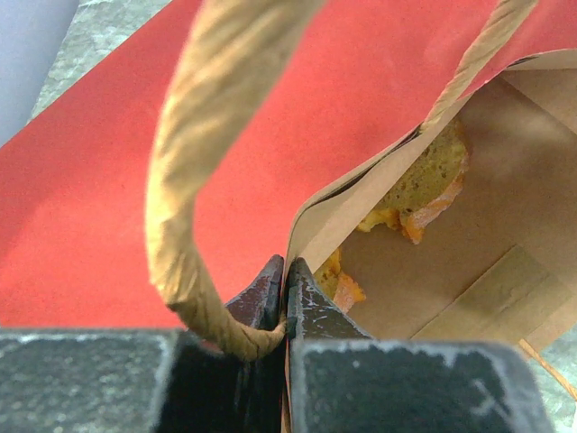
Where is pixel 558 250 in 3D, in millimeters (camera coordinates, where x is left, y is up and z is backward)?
(-156, -19, -216)

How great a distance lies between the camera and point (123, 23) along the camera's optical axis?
1.252 ft

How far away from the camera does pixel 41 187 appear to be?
226 millimetres

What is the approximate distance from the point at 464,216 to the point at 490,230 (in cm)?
1.7

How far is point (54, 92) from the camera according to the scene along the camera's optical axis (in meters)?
0.381

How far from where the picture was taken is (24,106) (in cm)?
38.4

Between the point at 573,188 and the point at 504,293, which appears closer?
the point at 573,188

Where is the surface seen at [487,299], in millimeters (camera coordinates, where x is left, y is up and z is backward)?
(-126, -53, -240)

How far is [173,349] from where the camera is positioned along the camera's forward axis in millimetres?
35

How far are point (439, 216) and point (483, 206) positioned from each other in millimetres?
27

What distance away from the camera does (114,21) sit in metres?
0.384

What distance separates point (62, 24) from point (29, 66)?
54 millimetres

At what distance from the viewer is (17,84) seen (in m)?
0.382

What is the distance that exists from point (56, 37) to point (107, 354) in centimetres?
46.0

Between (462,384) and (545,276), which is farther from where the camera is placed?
(545,276)

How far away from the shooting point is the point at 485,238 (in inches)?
9.29

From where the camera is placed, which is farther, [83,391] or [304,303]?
[304,303]
